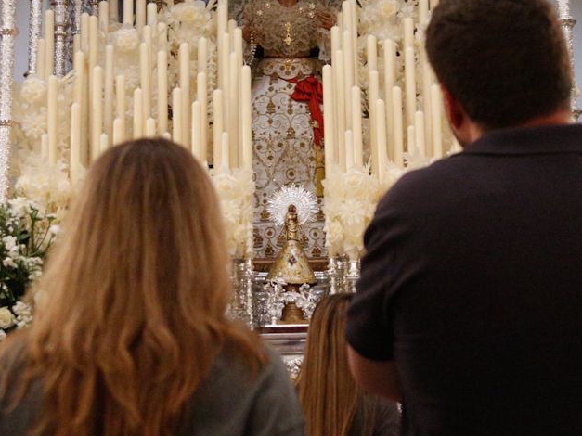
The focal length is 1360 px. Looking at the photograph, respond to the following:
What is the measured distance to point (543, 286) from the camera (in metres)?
1.96

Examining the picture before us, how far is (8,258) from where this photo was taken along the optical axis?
15.8 ft

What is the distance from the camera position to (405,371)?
6.72 feet

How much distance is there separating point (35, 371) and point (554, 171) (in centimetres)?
80

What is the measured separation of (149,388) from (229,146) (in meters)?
4.17

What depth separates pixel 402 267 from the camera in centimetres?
201

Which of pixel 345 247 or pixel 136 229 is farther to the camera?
pixel 345 247

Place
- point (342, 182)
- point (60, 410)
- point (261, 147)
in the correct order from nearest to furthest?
point (60, 410), point (342, 182), point (261, 147)

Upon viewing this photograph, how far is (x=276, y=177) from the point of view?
7629 mm

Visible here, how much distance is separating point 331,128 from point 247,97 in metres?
0.41

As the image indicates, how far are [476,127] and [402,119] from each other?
3.98 m

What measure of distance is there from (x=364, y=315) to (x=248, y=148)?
397cm

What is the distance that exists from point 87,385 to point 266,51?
626 cm

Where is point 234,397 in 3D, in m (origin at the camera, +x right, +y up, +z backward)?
(-0.08, -0.25, -1.95)

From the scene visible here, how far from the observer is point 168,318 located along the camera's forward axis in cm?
194

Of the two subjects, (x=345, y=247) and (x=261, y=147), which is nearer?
(x=345, y=247)

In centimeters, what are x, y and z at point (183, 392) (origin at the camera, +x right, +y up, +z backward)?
(-15, -24, -190)

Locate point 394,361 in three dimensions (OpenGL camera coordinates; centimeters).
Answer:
(16, -22, -214)

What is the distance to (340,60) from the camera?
629 cm

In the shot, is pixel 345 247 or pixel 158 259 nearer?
pixel 158 259

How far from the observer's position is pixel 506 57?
2118 millimetres

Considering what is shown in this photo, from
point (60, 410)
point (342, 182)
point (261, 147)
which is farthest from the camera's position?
point (261, 147)

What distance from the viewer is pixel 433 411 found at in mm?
2002
